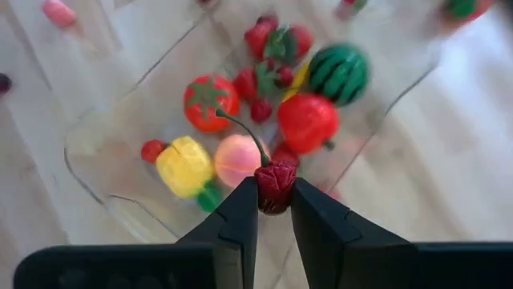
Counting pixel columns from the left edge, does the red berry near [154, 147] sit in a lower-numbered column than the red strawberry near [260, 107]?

yes

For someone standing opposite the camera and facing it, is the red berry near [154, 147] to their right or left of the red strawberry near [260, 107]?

right

